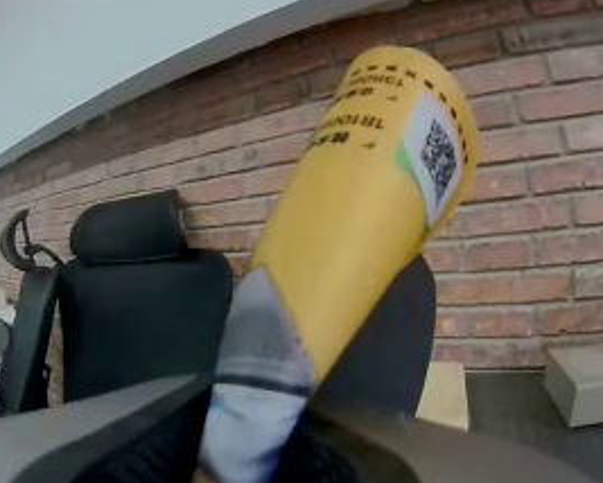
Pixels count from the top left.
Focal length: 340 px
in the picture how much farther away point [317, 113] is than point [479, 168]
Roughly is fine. approximately 4 inches
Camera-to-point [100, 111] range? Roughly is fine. approximately 32 inches
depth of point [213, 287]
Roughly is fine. approximately 28 inches
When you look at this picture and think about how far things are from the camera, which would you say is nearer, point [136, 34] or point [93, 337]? point [136, 34]
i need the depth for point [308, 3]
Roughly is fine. approximately 20 inches
